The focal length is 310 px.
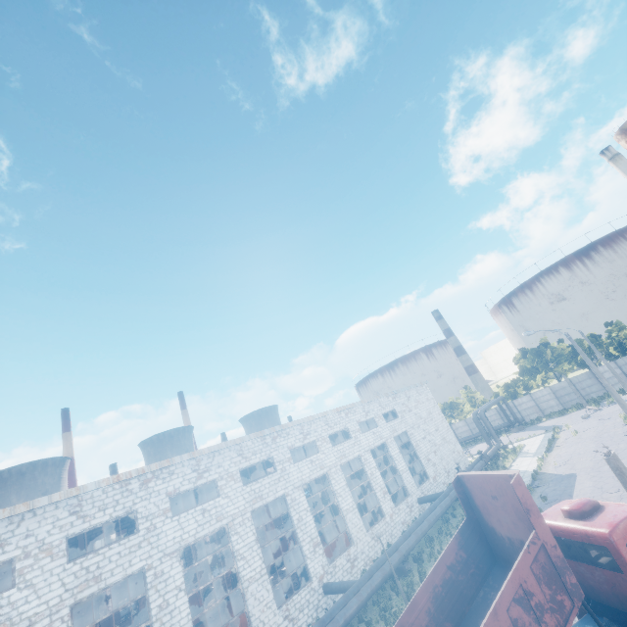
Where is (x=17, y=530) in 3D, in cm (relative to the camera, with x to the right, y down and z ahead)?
(-1244, 911, 1316)

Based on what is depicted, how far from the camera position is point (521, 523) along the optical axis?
8547mm

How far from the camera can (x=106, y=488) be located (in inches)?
620

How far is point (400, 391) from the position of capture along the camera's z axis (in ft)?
125

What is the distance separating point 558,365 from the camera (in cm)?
4828

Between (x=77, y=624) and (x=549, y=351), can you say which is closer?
(x=77, y=624)

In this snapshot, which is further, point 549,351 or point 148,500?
point 549,351

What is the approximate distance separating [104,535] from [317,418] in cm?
2204

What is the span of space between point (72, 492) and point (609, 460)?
21720 millimetres

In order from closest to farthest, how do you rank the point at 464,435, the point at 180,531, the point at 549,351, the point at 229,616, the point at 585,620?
the point at 585,620 → the point at 180,531 → the point at 229,616 → the point at 549,351 → the point at 464,435

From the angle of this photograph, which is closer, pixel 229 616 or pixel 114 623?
pixel 229 616

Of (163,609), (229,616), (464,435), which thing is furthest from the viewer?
(464,435)

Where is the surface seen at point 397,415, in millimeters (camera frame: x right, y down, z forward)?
(9485, 11593, 35500)

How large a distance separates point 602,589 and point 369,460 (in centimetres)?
2109

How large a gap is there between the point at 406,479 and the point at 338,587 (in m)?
13.7

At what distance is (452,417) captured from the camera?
61.0m

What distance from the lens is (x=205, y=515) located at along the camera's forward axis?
1786cm

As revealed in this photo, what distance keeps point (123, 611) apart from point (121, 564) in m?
37.3

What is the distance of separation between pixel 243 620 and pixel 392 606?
9.06 meters

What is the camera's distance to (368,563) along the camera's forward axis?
74.8ft

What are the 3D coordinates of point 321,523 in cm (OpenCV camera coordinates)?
(100, 2516, 3753)

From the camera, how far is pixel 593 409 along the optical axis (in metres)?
39.2

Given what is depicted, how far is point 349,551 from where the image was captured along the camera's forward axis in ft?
73.4
